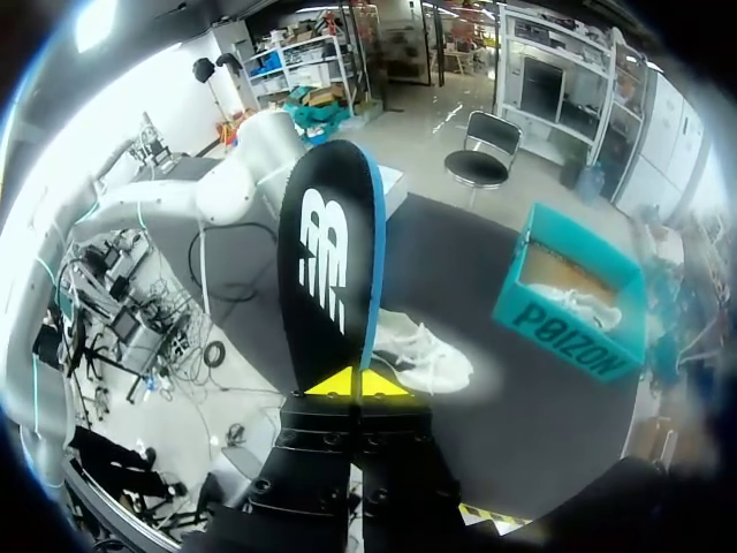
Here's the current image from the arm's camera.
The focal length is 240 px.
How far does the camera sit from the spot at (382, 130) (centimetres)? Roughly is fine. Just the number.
269
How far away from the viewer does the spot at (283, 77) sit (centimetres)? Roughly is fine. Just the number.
289
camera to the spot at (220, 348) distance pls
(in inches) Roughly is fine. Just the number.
55
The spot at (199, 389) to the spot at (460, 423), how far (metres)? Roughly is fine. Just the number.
1.62
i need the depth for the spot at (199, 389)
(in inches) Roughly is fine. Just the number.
50
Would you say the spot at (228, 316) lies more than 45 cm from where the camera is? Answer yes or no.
Yes.
